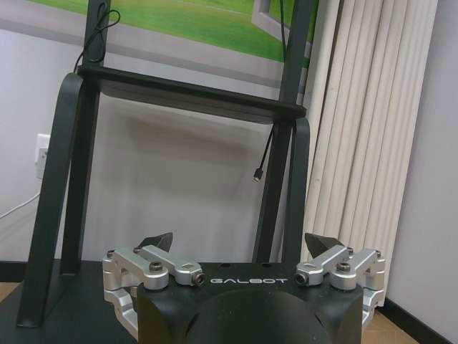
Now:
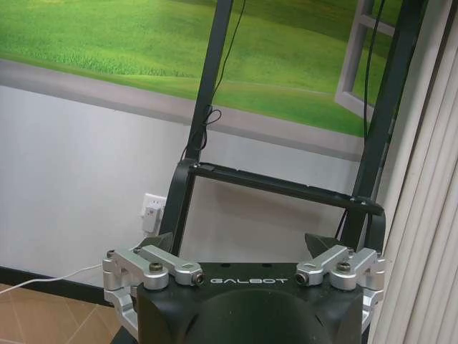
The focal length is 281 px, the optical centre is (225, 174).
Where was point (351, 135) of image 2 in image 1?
[270, 59]
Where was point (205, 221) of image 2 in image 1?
[119, 162]
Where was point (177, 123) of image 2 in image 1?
[67, 44]
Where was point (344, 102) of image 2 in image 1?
[261, 24]
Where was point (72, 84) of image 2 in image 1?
out of view
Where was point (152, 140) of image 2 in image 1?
[39, 66]
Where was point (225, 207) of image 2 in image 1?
[140, 145]
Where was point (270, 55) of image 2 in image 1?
out of view
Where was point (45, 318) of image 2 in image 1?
out of view
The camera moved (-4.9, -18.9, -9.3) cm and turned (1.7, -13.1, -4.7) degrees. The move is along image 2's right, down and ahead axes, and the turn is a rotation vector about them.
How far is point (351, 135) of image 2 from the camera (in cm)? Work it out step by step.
Match in image 1: (270, 59)
Lens distortion: small
Without the rotation = (270, 59) rotated by (-1.7, 13.1, 4.7) degrees = (348, 68)
Disparity in y = 68 − 135 = -67 px
Pixels from centre = 68 − 174 = -106 px
Depth = (focal length × move down − pixels from centre × move ahead) ÷ disparity = (281 × (-18.9) − (-106) × (-9.3)) ÷ (-67) = (-5310.9 − 985.8) ÷ (-67) = -6296.7 ÷ (-67) = 94.0 cm
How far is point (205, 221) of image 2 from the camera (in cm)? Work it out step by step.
Match in image 1: (119, 162)
Lens distortion: small
Without the rotation = (119, 162) rotated by (-1.7, 13.1, 4.7) degrees = (189, 165)
Disparity in y = 165 − 221 = -56 px
Pixels from centre = 165 − 174 = -9 px
Depth = (focal length × move down − pixels from centre × move ahead) ÷ disparity = (281 × (-18.9) − (-9) × (-9.3)) ÷ (-56) = (-5310.9 − 83.7) ÷ (-56) = -5394.6 ÷ (-56) = 96.3 cm
